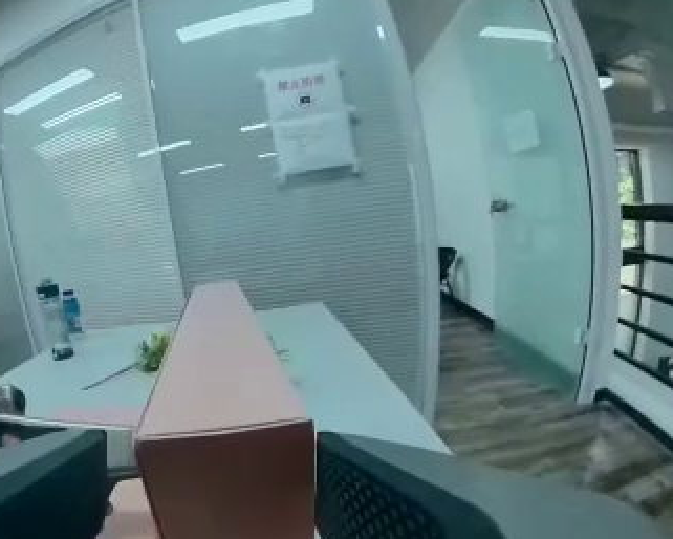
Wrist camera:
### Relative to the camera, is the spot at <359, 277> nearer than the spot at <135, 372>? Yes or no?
No

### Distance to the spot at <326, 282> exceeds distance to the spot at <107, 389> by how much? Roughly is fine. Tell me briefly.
The gap is 3 ft.

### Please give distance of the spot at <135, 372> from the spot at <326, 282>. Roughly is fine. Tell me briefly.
I'd say 3 ft.

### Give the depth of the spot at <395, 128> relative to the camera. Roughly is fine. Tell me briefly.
Estimated at 4 ft.

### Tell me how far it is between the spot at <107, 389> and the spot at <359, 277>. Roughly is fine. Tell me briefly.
Estimated: 4 ft.

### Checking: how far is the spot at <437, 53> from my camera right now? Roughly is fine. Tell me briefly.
Looks like 9 ft.

